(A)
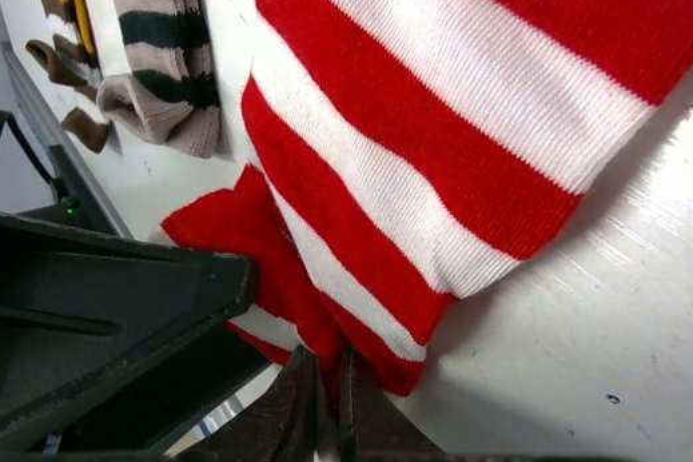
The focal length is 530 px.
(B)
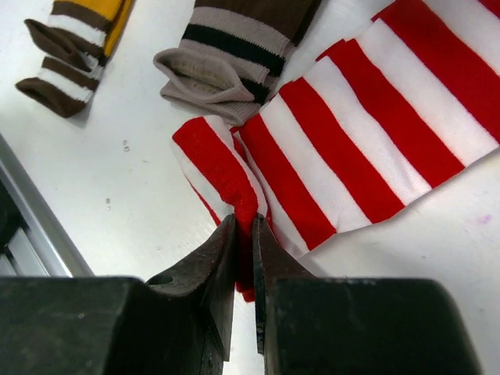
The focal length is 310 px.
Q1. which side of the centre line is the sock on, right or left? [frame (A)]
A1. Left.

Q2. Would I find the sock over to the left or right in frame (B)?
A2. Right.

